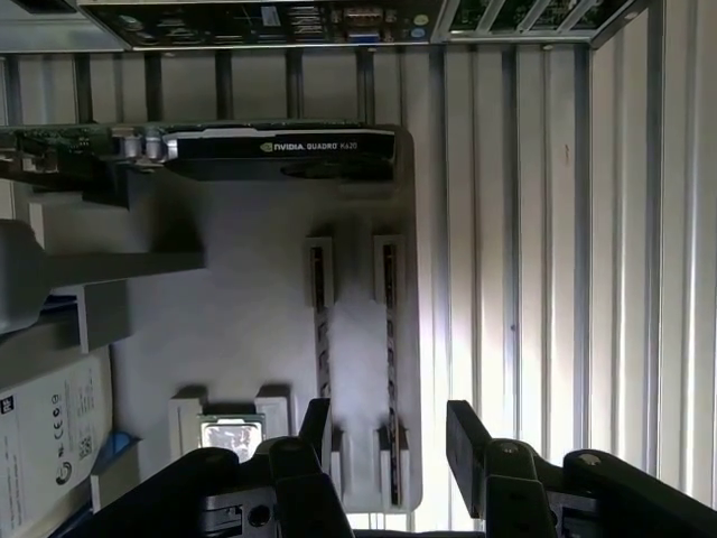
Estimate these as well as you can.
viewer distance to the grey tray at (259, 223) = 24 cm.
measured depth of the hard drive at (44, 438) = 19 cm.
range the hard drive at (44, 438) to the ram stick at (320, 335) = 13 cm.
